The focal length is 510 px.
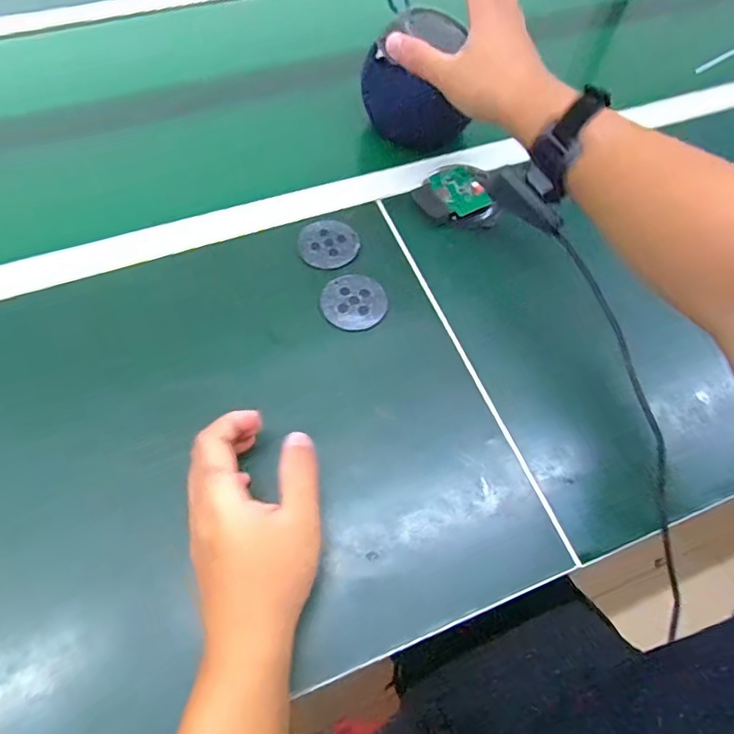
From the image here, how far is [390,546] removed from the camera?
38.3cm

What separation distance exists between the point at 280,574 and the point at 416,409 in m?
0.20

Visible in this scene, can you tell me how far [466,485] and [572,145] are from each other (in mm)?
277

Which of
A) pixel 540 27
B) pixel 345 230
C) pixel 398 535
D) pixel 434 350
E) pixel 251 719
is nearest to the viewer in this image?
pixel 251 719

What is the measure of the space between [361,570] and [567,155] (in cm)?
35.3

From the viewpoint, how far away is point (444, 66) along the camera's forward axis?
425 millimetres

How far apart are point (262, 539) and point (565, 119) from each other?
0.37 meters

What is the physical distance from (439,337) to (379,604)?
23.7cm

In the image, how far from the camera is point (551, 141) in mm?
396

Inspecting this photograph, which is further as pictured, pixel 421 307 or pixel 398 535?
pixel 421 307

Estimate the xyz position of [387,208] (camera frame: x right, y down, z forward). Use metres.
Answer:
(0.022, -0.170, 0.546)

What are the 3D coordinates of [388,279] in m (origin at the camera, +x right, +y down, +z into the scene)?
(0.021, -0.087, 0.506)

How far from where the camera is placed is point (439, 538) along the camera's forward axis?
15.24 inches

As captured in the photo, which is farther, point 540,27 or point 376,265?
point 540,27

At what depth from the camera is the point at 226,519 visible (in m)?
0.31

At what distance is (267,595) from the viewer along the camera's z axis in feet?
0.99

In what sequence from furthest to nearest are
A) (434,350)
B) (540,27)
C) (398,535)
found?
1. (540,27)
2. (434,350)
3. (398,535)

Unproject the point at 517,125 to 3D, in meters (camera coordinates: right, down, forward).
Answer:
(0.121, -0.194, 0.410)

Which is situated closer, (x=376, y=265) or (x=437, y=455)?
(x=437, y=455)

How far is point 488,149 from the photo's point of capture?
62.0 cm

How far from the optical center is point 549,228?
451 mm

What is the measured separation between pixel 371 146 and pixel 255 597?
590 mm

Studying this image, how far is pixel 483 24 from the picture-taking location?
425 millimetres
